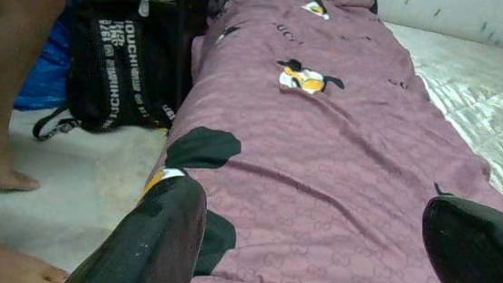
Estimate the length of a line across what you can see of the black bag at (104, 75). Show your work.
Real span ~ 33.8 cm
Endpoints: (104, 2), (104, 131)
Span in pixels = 131 - 2 = 129 px
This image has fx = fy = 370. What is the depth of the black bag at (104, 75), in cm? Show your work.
Distance from the camera = focal length * real span / span in pixels = 370 * 33.8 / 129 = 96.9 cm
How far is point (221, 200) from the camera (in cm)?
34.6
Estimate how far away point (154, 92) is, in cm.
106.9
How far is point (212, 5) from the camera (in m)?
1.20
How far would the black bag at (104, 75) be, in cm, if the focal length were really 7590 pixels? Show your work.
Distance from the camera = focal length * real span / span in pixels = 7590 * 33.8 / 129 = 1988.7 cm
